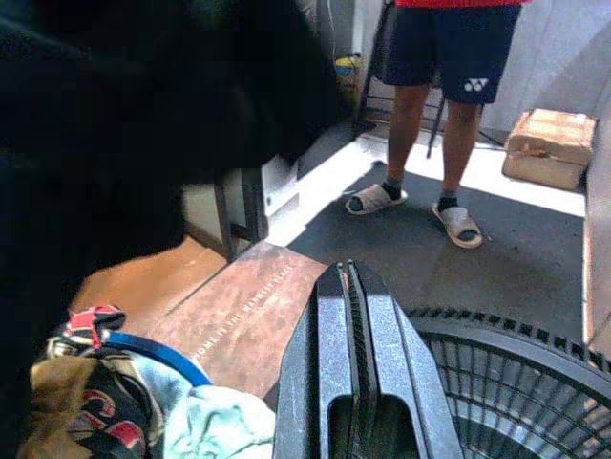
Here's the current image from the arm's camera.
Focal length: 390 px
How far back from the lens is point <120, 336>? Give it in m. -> about 0.39 metres
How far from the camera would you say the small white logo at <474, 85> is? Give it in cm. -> about 105 centimetres
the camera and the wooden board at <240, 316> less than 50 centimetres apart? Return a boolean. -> false
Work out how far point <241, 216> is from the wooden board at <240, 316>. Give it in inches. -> about 13 inches
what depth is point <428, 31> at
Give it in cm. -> about 104 centimetres
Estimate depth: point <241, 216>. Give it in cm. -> about 119 centimetres
